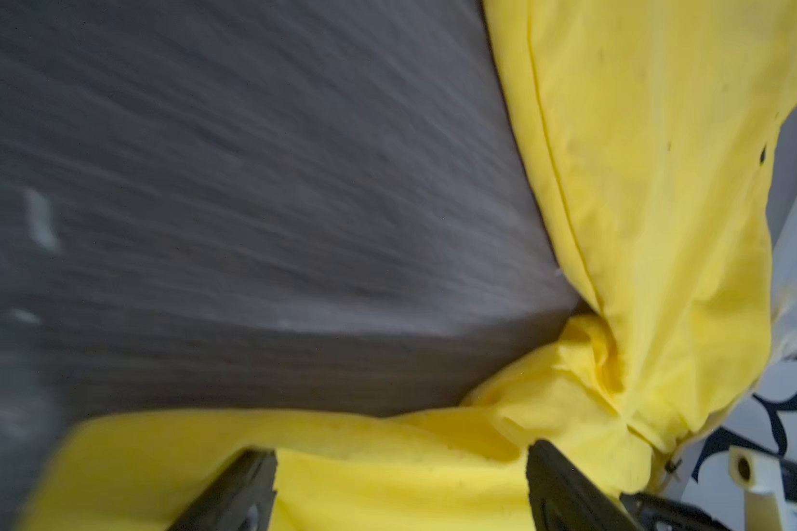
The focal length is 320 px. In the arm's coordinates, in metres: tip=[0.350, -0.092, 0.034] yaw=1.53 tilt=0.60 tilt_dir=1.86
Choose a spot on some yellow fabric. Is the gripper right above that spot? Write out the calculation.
Yellow fabric: at (653, 93)
Going straight down, the gripper lands at: (353, 416)
Gap right in the image ≈ 0.141 m
Gap up in the image ≈ 0.109 m
Image right, in the arm's axes = (cos(yaw), sin(yaw)) = (cos(1.53), sin(1.53)) = (0.041, 0.999)
Image up, in the arm's axes = (-sin(yaw), cos(yaw)) = (-0.999, 0.041)
Move = gap right · image right + gap up · image up = 0.141 · (0.041, 0.999) + 0.109 · (-0.999, 0.041) = (-0.103, 0.145) m
Goal = tip + move = (0.350, -0.092) + (-0.103, 0.145) = (0.247, 0.053) m
Length of the move = √((-0.103)² + 0.145²) = 0.178 m
Lined up (within 0.02 m)? 0.178 ≥ 0.02, so no
